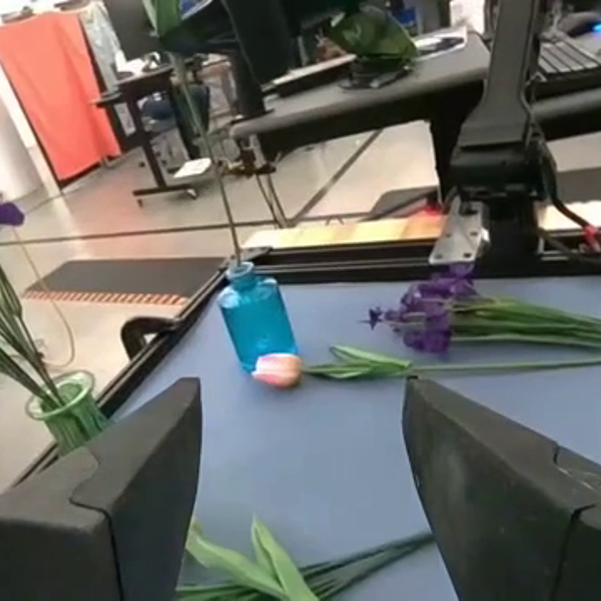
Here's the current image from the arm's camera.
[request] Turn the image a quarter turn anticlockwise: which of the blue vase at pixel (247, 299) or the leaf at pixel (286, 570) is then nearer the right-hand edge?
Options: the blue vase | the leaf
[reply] the leaf
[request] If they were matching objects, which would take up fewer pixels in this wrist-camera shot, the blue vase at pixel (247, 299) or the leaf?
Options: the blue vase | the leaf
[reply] the blue vase
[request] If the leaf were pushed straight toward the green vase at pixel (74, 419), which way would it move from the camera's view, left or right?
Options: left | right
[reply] left
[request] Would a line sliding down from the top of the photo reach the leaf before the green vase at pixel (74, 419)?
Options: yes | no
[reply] no
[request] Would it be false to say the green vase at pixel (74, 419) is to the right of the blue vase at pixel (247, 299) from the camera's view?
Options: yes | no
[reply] yes
